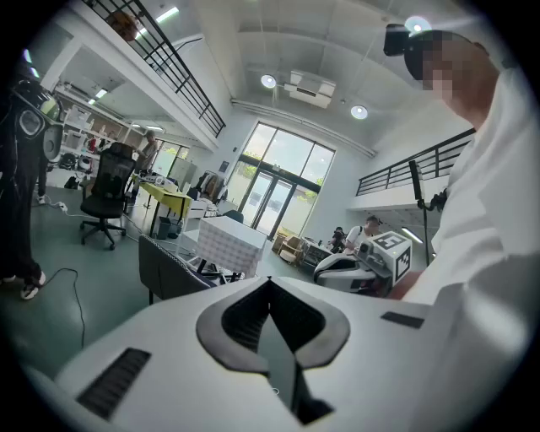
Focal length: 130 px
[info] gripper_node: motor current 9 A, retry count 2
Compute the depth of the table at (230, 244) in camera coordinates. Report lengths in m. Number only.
1.2
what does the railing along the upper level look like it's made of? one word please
metal
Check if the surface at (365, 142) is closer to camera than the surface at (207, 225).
No
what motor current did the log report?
the log reported a motor current of 9 A.
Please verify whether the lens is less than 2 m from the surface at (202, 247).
Yes
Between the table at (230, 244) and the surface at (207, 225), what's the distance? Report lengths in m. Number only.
0.3
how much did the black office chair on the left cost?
i can't tell the price of the chair from a photo.
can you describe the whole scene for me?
it's a bright, high-ceilinged workspace seen through a fisheye lens, with dark gripper jaws in the foreground. there are chairs, tables and boxes around the room, tall windows at the back and an upper level with railings. a few people are around, including someone in white close by on the right.
